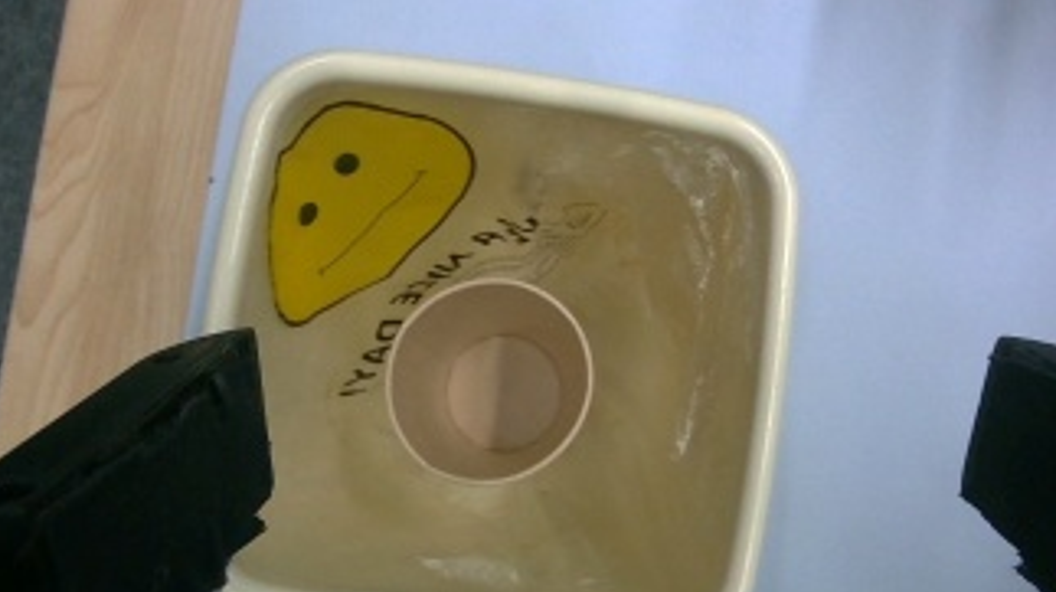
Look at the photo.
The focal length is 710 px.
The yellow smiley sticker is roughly 70 millimetres across.
